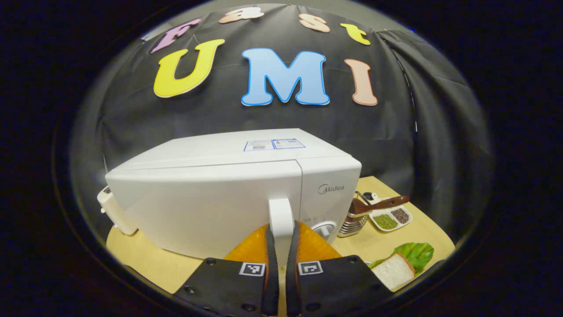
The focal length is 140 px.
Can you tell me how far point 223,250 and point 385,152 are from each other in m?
0.81

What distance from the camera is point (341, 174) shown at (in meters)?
0.14

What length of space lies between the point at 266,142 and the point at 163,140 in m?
0.50

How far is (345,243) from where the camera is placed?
285 mm

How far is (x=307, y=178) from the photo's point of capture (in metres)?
0.14

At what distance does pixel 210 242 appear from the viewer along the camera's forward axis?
15.8 cm

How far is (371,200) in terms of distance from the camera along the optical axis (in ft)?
1.35

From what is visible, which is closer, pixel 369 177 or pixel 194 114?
pixel 194 114

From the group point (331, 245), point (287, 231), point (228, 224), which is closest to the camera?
point (287, 231)

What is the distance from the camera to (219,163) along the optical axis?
0.477 ft

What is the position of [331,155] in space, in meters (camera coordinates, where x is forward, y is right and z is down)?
(0.165, 0.062, -0.009)

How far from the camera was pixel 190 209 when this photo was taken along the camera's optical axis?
0.13 metres

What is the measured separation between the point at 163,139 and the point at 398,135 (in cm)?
115.3

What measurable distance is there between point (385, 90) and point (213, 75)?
863 millimetres

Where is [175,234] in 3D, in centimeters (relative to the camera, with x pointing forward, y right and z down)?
(14.7, -17.1, 13.4)

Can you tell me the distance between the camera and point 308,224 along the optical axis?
16.9 centimetres

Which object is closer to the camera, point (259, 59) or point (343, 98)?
point (259, 59)

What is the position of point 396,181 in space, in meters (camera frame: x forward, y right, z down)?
(0.634, 0.702, 0.135)

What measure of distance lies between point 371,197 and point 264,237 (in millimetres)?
484

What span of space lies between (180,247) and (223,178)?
8.55 inches

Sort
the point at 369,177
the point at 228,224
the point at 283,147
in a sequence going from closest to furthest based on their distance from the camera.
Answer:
1. the point at 228,224
2. the point at 283,147
3. the point at 369,177

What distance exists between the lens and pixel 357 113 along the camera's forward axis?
1.826 feet

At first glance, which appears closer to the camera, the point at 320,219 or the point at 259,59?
the point at 320,219
